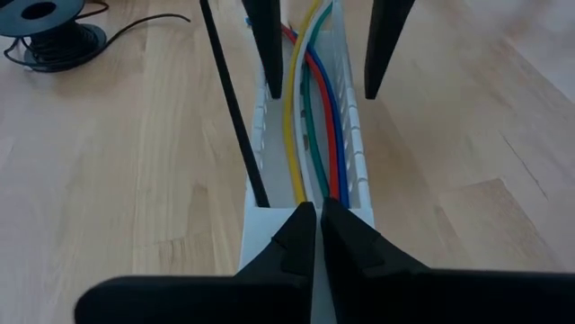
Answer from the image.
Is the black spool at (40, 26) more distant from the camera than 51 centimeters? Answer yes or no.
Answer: No
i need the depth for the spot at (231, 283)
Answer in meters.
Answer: 0.034 meters
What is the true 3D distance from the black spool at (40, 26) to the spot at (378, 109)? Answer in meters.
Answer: 0.254 meters
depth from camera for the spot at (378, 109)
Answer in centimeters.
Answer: 20.2 centimeters
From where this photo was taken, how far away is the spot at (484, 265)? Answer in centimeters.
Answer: 14.6 centimeters
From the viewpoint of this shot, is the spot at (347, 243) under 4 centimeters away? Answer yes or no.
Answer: No
